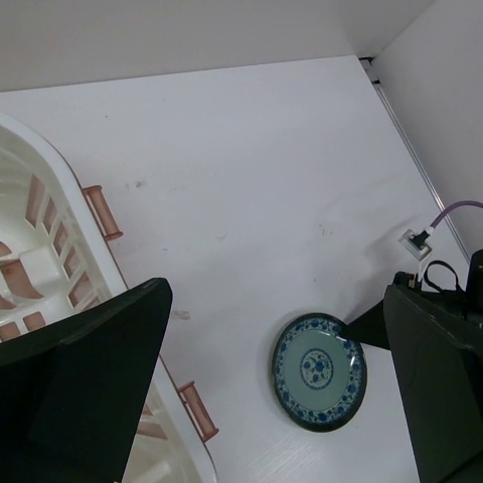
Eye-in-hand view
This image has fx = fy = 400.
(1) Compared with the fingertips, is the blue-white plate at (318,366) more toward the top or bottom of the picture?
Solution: bottom
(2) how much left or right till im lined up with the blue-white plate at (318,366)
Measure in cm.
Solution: 4.2 cm right
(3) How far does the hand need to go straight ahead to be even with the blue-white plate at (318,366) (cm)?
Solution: 13.0 cm
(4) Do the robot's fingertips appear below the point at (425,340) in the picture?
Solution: no
